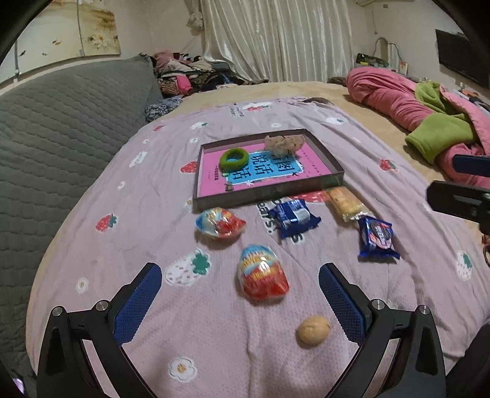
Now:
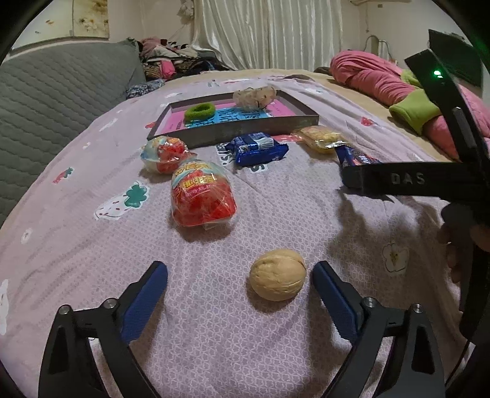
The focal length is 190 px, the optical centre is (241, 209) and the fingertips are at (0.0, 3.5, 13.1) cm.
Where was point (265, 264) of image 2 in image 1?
[309, 327]
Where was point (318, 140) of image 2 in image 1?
[344, 215]
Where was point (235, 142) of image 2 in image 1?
[278, 212]
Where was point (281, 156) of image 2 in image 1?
[315, 225]
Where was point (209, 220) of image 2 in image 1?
[271, 295]
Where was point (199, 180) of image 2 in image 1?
[265, 272]
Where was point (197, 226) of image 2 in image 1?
[262, 298]
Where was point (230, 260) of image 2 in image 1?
[285, 320]
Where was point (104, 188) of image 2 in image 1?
[163, 250]
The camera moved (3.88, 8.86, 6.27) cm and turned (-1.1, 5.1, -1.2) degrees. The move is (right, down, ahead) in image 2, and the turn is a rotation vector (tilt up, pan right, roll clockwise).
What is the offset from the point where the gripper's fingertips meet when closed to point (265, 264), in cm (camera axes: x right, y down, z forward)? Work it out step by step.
Same point in image 1: (309, 327)
Lens distortion: too large to triangulate
Depth ≈ 10.3 cm
Right of the camera = (x − centre x) × depth ÷ focal length = (265 − 241) × 10.3 ÷ 190 = 1.3 cm
Down from the camera = (y − centre y) × depth ÷ focal length = (264 − 209) × 10.3 ÷ 190 = 3.0 cm
Offset = (right, down, depth) − fingertips = (1.3, 3.0, 10.3) − (0.0, 3.5, 13.1) = (1.3, -0.5, -2.8) cm
Between the fingers? maybe
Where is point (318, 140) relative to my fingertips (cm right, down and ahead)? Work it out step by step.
Same point in image 1: (344, 215)
Lens distortion: too large to triangulate
Depth ≈ 20.9 cm
Right of the camera ≈ 9.4 cm
Down from the camera ≈ -8.5 cm
Offset = (right, down, depth) − fingertips = (9.4, -8.5, 20.9) − (0.0, 3.5, 13.1) = (9.4, -12.0, 7.8) cm
Between the fingers? no
